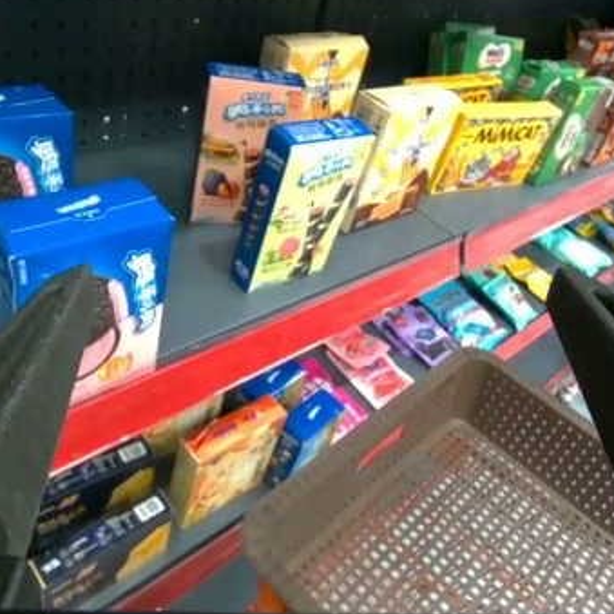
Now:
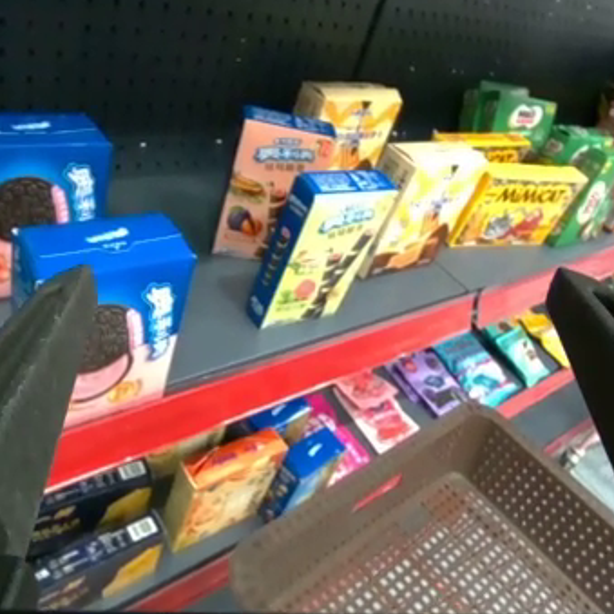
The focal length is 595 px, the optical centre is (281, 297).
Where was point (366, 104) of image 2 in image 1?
[333, 53]
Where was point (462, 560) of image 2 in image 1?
[472, 503]
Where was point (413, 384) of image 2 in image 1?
[405, 339]
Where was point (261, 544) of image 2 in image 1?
[271, 508]
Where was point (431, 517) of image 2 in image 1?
[438, 464]
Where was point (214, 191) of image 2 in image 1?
[185, 159]
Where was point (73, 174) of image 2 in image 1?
[36, 148]
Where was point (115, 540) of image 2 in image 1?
[123, 523]
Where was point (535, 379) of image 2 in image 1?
[524, 322]
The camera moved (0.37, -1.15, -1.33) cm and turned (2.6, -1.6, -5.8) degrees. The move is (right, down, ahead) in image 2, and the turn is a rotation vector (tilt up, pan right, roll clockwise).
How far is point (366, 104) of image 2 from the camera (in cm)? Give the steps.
Same point in image 1: (333, 53)
Lens distortion: small
With the camera's turn undone = (333, 53) rotated by (-2.6, 1.6, 5.8) degrees = (371, 90)
Disparity in y = 90 - 104 = -14 px
Pixels from centre = 90 - 297 = -207 px
Depth = (focal length * move down - pixels from centre * move ahead) / disparity = (595 * (-1.15) - (-207) * (-1.33)) / (-14) = (-684.25 - 275.31) / (-14) = -959.56 / (-14) = 68.5 cm
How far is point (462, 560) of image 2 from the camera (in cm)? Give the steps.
Same point in image 1: (472, 503)
Lens distortion: small
With the camera's turn undone = (472, 503) rotated by (-2.6, 1.6, 5.8) degrees = (470, 555)
Disparity in x = 470 - 462 = 8 px, too small to triangulate
Depth ~ 60.0 cm
